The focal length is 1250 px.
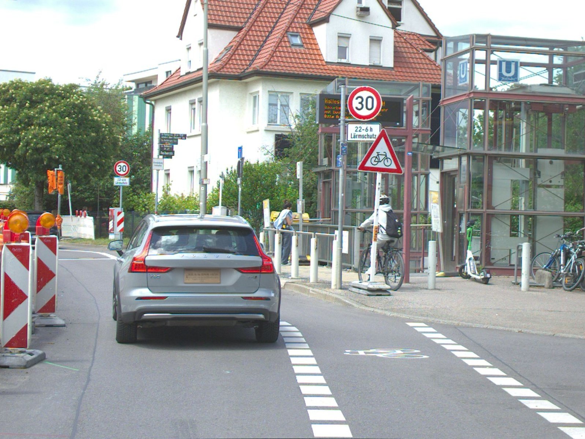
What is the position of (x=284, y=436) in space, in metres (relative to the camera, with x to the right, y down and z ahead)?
(-0.06, 1.47, 8.56)

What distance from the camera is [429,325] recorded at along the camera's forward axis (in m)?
17.3

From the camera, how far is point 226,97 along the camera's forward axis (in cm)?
5601

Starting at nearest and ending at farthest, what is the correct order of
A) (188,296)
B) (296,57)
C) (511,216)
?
(188,296), (511,216), (296,57)

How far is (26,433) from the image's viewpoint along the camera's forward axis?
8512 millimetres

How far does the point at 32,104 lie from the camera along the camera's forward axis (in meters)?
56.2

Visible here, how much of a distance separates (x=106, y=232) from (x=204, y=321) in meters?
39.9

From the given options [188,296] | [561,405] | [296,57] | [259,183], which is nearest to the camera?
[561,405]

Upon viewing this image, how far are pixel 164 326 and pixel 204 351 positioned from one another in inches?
21.1

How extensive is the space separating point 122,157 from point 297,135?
45.6 ft

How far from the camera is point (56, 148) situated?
181 ft

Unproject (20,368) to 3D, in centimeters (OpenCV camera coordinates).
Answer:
(-259, 140, 1192)

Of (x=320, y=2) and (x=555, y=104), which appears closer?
(x=555, y=104)

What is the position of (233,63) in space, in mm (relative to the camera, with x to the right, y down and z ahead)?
(-2643, -6876, 55633)

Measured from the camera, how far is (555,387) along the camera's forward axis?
11.4 meters

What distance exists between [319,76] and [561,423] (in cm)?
4585

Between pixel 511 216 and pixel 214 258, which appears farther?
pixel 511 216

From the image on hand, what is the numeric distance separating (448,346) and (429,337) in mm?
880

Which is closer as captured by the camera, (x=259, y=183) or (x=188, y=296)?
(x=188, y=296)

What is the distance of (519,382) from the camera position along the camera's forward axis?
11.7 meters

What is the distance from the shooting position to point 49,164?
5600 cm

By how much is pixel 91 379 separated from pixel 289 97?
44.0 meters

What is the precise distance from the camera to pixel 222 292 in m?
13.2
